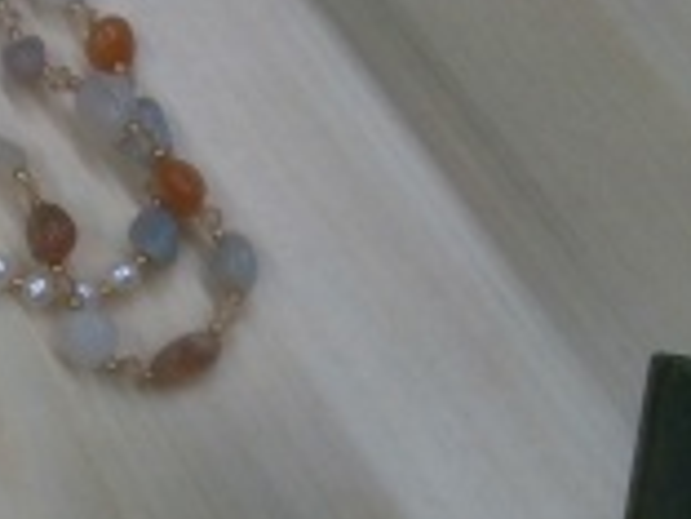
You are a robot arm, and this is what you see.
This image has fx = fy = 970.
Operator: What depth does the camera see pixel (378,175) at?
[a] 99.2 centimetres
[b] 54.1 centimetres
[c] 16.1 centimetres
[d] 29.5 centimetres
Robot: c
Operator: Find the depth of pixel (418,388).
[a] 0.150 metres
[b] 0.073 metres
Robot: a
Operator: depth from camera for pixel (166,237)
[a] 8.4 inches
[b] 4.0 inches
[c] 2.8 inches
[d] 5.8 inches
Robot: d
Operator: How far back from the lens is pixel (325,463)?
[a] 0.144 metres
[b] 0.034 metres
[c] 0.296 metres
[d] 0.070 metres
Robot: a
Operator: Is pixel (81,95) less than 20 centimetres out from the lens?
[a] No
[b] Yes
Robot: b
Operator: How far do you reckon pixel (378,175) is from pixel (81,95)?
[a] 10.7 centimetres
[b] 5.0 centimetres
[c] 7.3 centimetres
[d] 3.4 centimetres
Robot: b
